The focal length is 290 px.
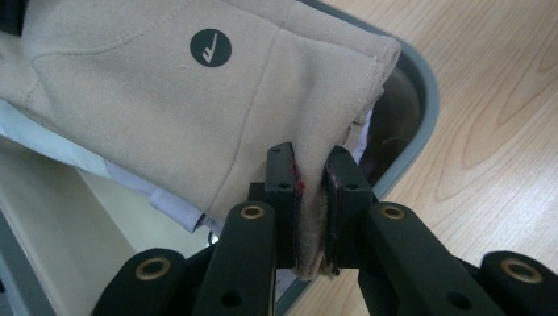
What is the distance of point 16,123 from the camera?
0.16 meters

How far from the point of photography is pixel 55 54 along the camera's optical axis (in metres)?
0.13

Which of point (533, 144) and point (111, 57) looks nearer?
point (111, 57)

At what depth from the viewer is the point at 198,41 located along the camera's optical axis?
0.428 feet

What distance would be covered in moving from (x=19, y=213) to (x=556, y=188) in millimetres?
307

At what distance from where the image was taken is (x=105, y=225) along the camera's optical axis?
211mm

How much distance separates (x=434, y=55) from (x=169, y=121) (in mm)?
197

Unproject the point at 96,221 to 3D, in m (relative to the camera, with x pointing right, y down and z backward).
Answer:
(-0.133, 0.046, -0.206)

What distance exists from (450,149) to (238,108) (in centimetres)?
14.7

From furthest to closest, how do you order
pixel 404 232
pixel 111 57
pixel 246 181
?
pixel 111 57 > pixel 246 181 > pixel 404 232

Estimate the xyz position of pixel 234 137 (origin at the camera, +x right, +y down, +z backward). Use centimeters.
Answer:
(-1.8, -0.8, -11.6)

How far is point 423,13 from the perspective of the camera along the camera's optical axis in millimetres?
229

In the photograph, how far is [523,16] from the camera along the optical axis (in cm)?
20.8

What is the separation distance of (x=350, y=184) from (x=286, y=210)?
0.73 inches

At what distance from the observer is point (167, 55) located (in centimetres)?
13.0

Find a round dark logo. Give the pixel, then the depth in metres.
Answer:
(209, 46), 0.129 metres

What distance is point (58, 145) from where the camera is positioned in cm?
15.0

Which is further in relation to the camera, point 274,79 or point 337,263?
point 274,79
